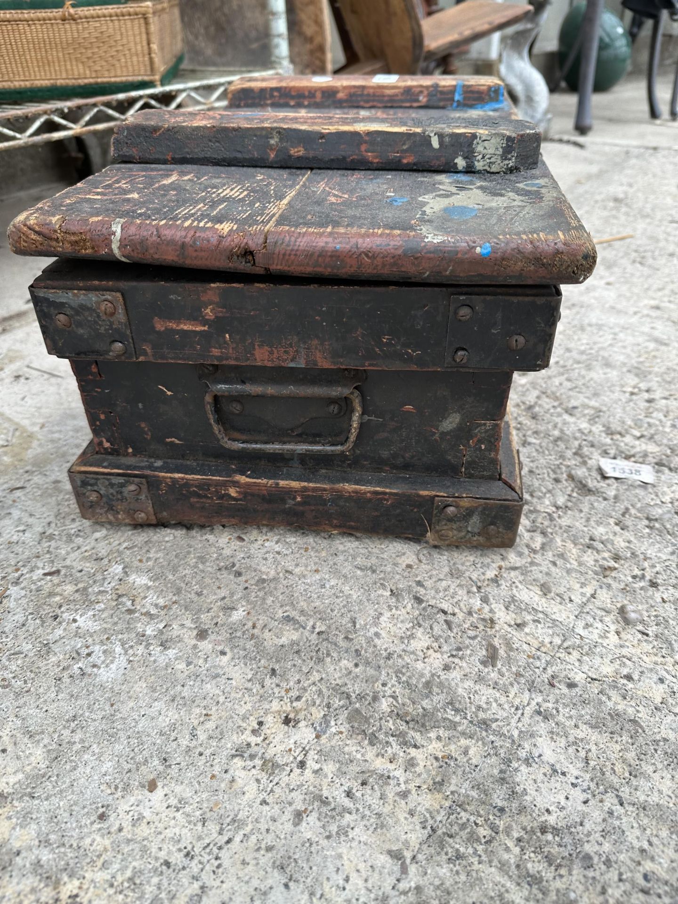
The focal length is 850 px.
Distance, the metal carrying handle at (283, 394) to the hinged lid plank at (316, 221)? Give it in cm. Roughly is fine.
12
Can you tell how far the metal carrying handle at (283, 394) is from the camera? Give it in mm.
588
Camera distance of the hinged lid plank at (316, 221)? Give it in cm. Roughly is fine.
53
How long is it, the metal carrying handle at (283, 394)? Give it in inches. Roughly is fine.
4
